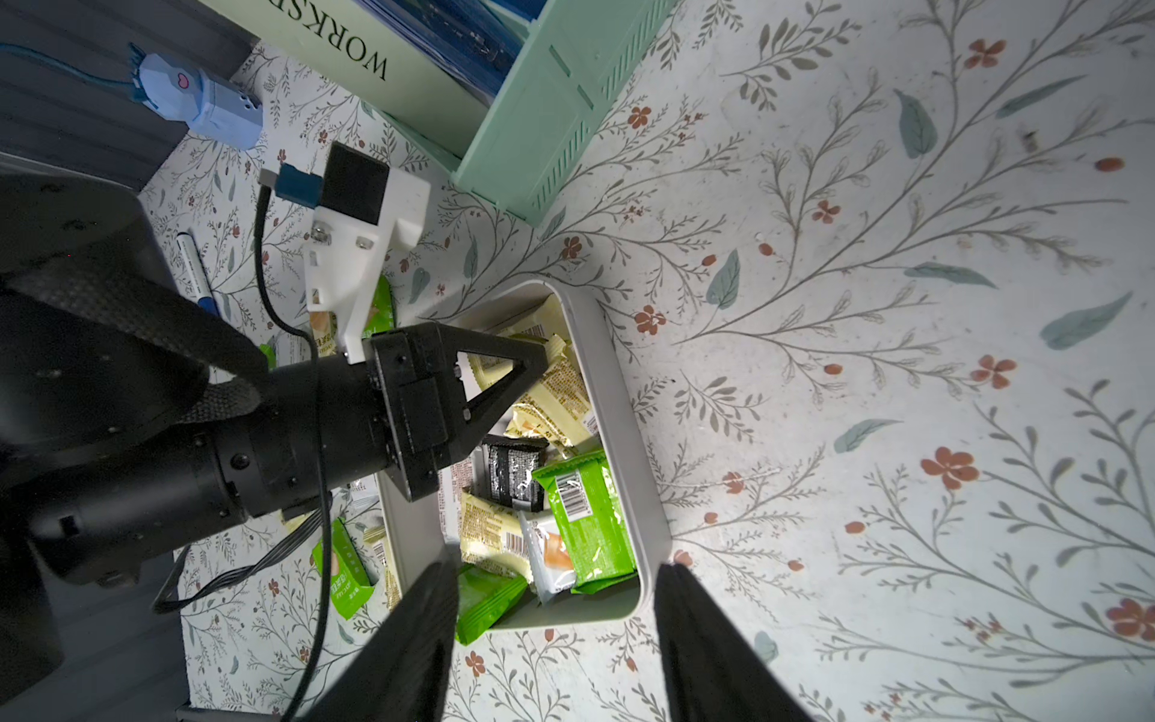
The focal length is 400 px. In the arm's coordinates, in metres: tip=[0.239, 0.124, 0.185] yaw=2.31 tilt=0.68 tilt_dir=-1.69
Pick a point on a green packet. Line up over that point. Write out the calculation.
Green packet: at (579, 487)
Going straight down, the gripper lands at: (696, 451)
Gap right in the image ≈ -0.057 m
Gap up in the image ≈ -0.017 m
Image right, in the arm's axes = (cos(yaw), sin(yaw)) = (cos(2.31), sin(2.31)) = (-0.674, 0.739)
Image up, in the arm's axes = (-sin(yaw), cos(yaw)) = (-0.739, -0.674)
Move = gap right × image right + gap up × image up = -0.057 × (-0.674, 0.739) + (-0.017) × (-0.739, -0.674) = (0.051, -0.031) m
New position = tip + move = (0.239, 0.124) + (0.051, -0.031) = (0.290, 0.093) m
Distance to move = √(0.051² + (-0.031)²) = 0.060 m
Already lined up (within 0.02 m)? 0.060 ≥ 0.02, so no
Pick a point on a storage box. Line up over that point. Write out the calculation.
Storage box: at (411, 520)
Going straight down, the gripper lands at: (696, 451)
Gap right in the image ≈ -0.207 m
Gap up in the image ≈ -0.063 m
Image right, in the arm's axes = (cos(yaw), sin(yaw)) = (cos(2.31), sin(2.31)) = (-0.674, 0.739)
Image up, in the arm's axes = (-sin(yaw), cos(yaw)) = (-0.739, -0.674)
Move = gap right × image right + gap up × image up = -0.207 × (-0.674, 0.739) + (-0.063) × (-0.739, -0.674) = (0.186, -0.111) m
New position = tip + move = (0.239, 0.124) + (0.186, -0.111) = (0.425, 0.013) m
Distance to move = √(0.186² + (-0.111)²) = 0.217 m
Already lined up (within 0.02 m)? 0.217 ≥ 0.02, so no
